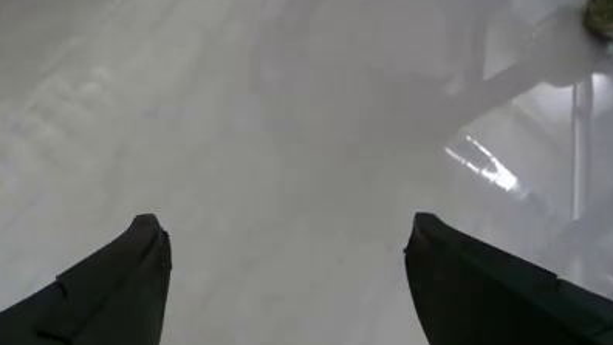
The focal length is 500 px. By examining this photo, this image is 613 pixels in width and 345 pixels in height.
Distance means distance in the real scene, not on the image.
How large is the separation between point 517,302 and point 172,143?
190mm

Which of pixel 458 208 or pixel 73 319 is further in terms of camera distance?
pixel 458 208

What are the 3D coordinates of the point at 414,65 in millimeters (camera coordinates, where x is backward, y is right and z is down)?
(-371, 76, -77)

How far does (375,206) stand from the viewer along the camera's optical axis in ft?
0.968

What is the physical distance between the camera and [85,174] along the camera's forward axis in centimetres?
20.6

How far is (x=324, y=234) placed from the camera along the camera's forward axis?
0.873ft

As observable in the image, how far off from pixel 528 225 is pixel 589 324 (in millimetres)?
327

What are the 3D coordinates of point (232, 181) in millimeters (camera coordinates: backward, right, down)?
(-247, -37, 4)

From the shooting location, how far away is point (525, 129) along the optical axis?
41.9 centimetres

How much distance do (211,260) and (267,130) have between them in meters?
0.081

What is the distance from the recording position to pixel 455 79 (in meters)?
0.393

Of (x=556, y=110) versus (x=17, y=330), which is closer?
(x=17, y=330)

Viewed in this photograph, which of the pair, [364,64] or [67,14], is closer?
[67,14]

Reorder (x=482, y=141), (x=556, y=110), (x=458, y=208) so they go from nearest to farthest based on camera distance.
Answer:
(x=458, y=208) < (x=482, y=141) < (x=556, y=110)

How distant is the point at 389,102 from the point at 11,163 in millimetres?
233

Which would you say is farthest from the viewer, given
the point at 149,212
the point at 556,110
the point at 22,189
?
the point at 556,110

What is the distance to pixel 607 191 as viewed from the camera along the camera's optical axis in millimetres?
450

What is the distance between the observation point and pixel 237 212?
9.53 inches

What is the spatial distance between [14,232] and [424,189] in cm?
23.4

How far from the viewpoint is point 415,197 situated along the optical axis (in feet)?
1.039

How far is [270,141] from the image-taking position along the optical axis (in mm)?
270

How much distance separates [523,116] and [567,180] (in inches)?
2.33

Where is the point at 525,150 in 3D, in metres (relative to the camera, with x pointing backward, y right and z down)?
(-0.406, 0.165, -0.017)
